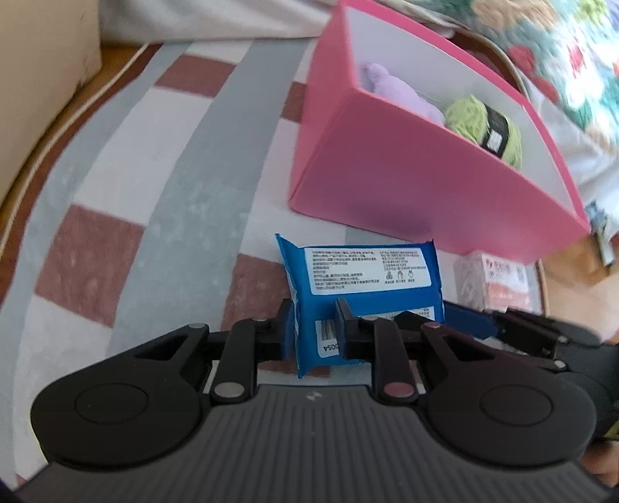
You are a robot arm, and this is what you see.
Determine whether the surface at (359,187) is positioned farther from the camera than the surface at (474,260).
No.

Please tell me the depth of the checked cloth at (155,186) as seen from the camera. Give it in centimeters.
17.7 cm.

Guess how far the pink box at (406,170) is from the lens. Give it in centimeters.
15.5 cm.

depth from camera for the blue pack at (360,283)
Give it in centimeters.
17.2 cm.

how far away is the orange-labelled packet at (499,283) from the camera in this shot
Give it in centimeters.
21.0 cm.

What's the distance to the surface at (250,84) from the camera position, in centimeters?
25.3 cm.

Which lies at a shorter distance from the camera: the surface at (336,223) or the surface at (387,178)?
The surface at (387,178).

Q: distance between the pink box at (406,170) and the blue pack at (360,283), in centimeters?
7.2 cm.

